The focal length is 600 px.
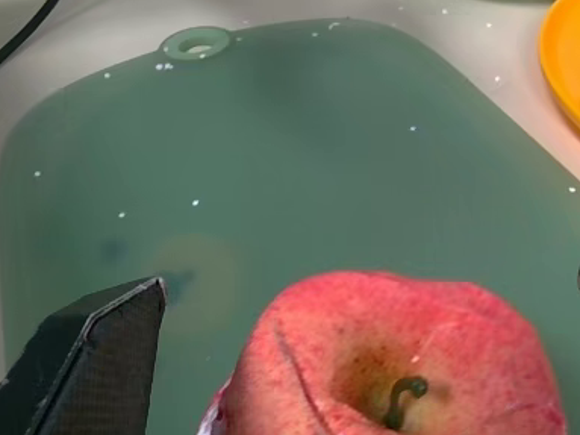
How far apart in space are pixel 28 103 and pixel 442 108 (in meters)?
0.20

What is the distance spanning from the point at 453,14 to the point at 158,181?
19.0cm

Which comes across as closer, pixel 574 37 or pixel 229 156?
pixel 229 156

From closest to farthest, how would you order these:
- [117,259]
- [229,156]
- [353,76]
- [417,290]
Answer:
[417,290] → [117,259] → [229,156] → [353,76]

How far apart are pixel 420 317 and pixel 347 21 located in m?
0.25

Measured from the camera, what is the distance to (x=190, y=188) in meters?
0.24

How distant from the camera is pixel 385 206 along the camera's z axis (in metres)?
0.23

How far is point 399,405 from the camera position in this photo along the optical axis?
10.0 centimetres

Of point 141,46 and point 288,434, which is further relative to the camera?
point 141,46

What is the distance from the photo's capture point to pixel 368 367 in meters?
0.11

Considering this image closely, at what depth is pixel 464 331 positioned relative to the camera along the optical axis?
0.11 m

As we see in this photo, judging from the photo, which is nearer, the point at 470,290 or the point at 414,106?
the point at 470,290

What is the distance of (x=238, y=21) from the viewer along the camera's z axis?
0.34m

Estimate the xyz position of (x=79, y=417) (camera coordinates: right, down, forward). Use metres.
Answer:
(-0.023, 0.022, 0.066)

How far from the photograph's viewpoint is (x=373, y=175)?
0.24 metres

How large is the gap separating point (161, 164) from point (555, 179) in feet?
0.52

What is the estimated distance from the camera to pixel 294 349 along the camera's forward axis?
0.11 metres

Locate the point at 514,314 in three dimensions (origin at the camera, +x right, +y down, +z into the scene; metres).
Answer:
(0.044, 0.019, 0.115)

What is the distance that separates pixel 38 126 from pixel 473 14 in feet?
0.76

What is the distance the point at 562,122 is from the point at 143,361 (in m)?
0.23

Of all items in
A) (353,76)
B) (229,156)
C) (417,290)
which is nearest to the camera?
(417,290)

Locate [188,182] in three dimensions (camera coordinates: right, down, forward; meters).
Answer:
(-0.041, -0.014, 0.244)

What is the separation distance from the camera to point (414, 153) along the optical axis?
0.807 feet
